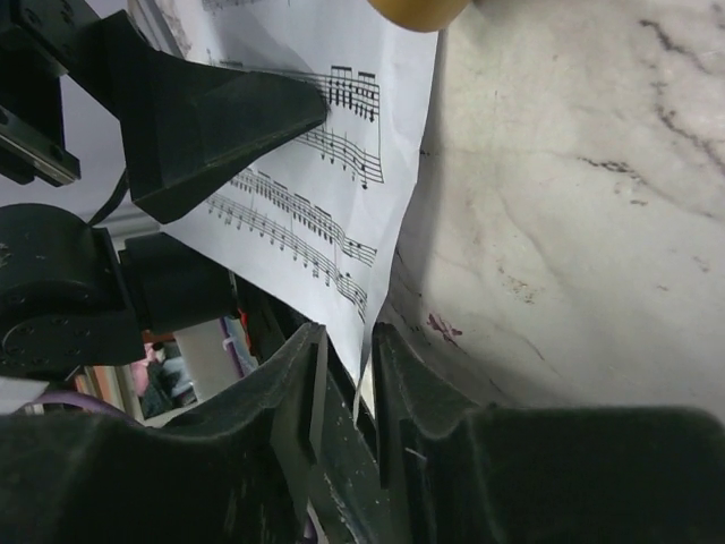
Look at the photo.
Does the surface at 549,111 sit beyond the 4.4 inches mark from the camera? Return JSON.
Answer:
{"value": false}
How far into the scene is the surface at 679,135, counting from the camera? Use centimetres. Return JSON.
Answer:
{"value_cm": 6.9}
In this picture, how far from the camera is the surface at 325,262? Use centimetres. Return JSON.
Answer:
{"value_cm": 17.9}
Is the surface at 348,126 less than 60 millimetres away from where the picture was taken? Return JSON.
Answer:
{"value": false}
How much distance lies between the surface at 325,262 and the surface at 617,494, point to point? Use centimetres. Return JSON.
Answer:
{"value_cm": 15.5}
